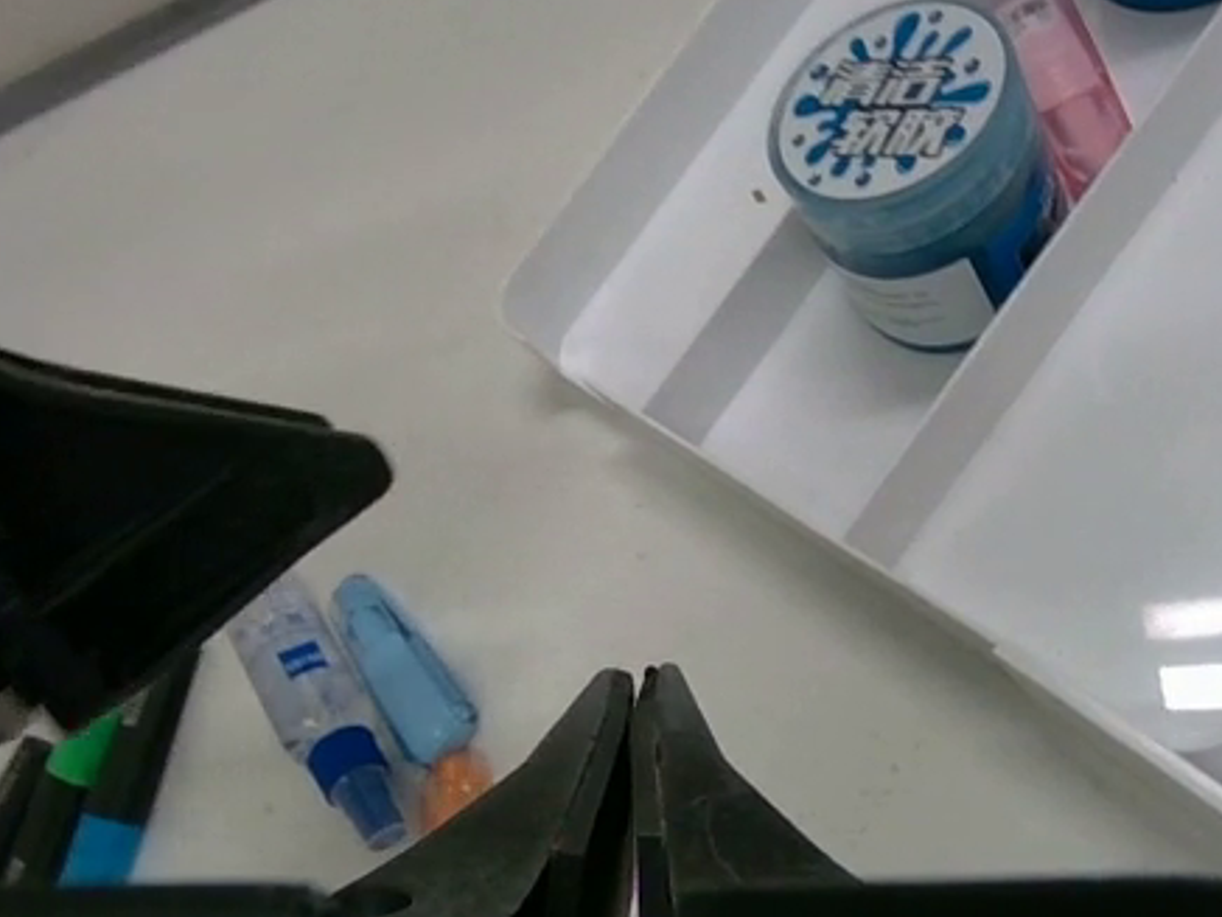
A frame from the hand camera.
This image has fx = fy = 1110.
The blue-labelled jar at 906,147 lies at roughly 0.264 metres from the camera.
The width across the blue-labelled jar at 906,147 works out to 0.060 metres.
